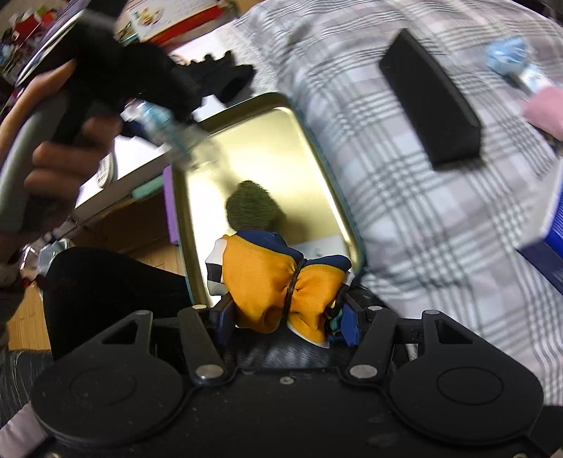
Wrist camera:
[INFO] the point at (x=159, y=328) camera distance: 8 centimetres.
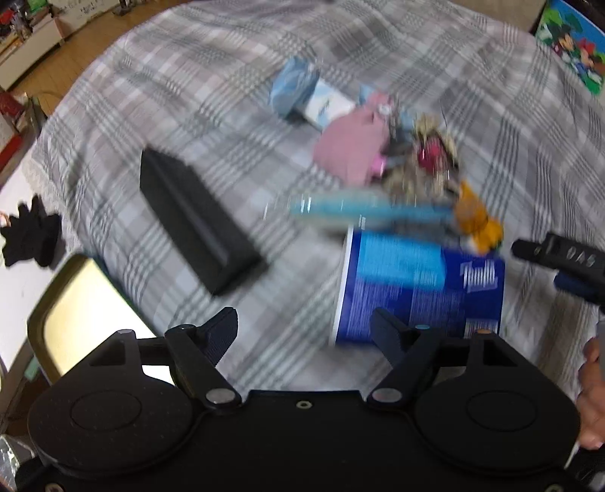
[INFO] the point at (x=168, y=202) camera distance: 24 centimetres.
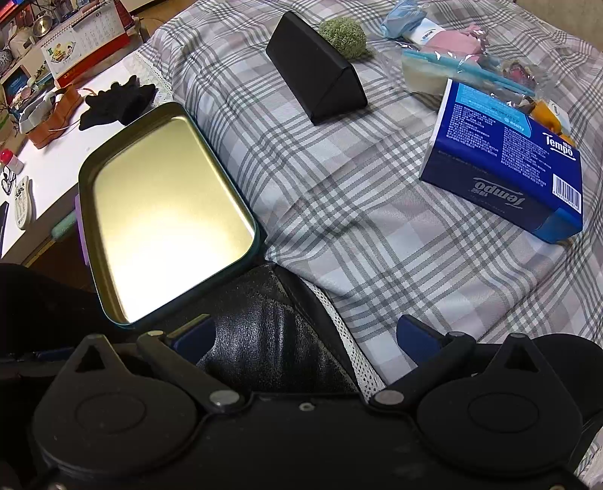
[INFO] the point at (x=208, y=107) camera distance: 33 centimetres.
